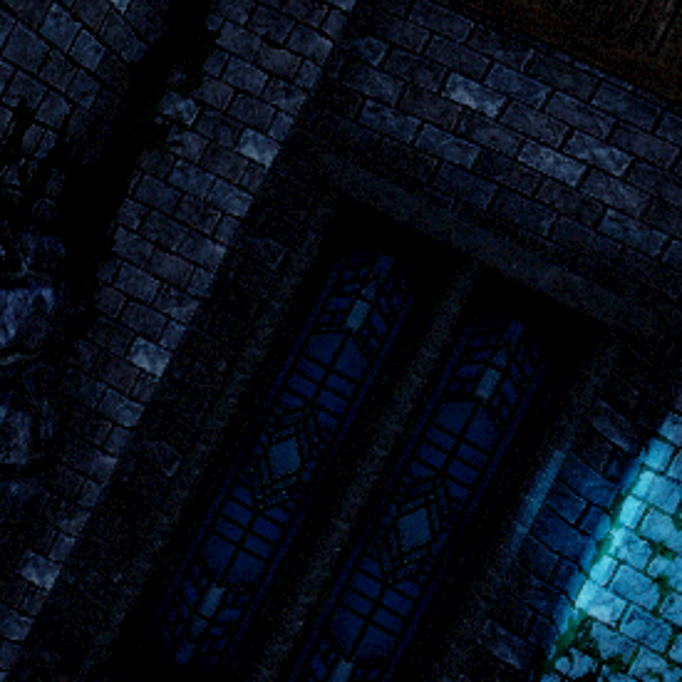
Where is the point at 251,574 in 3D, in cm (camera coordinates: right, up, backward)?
(-63, -155, -573)

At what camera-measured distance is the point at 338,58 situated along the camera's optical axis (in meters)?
5.12

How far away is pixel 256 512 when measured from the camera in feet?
18.7

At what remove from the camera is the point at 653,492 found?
4911 mm

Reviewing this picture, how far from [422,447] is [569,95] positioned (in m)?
2.55

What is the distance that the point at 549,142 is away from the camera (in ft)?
16.7

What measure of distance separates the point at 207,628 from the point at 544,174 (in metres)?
3.83

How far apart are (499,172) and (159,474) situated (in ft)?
9.79

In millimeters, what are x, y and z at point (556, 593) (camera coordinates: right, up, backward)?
(1328, -1517, -5271)

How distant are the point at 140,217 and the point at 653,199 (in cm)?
329

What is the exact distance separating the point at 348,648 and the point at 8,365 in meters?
2.98

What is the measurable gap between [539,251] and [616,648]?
7.76ft

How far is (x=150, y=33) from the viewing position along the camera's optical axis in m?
4.84

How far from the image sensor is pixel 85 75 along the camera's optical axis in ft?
14.3

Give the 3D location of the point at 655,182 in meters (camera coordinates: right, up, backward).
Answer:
(2.01, 1.05, -5.07)

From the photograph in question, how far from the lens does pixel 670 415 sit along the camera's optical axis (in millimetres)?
4911

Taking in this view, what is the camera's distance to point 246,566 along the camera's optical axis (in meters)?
5.73

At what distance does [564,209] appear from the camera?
511 centimetres
